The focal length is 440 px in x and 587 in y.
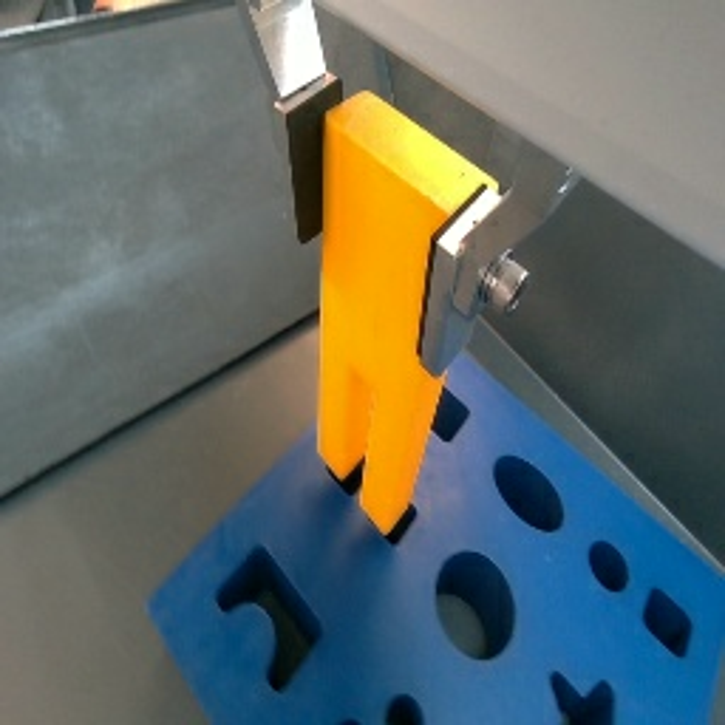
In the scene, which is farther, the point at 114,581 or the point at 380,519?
the point at 114,581

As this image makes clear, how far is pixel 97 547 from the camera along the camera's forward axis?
10.99 inches

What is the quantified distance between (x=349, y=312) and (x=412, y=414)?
38mm

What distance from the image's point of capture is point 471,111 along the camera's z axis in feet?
1.25

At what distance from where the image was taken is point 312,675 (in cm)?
20.9

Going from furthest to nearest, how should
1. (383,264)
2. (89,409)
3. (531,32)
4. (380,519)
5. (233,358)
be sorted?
(233,358) > (89,409) > (380,519) > (383,264) > (531,32)

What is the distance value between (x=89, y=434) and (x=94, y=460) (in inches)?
0.56

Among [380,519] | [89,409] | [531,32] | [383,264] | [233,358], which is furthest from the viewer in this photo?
[233,358]

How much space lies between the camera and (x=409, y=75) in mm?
417

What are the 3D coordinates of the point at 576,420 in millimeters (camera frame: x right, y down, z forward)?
(183, 36, 363)

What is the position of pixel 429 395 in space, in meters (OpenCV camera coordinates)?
(0.028, 0.009, 0.169)

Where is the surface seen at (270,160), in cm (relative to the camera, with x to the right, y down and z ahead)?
(-7.2, -13.0, 37.7)

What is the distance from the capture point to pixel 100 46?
32.0cm

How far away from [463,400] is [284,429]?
0.435 ft

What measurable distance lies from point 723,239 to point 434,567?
0.665ft

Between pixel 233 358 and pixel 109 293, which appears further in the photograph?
pixel 233 358

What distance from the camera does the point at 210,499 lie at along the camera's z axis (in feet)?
0.99

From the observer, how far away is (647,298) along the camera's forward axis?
0.31 meters

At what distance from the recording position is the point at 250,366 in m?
0.36

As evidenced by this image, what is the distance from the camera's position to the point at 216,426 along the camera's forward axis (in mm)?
332

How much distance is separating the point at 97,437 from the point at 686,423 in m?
0.42

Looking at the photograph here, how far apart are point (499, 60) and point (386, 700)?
8.10 inches

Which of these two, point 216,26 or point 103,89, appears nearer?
point 103,89
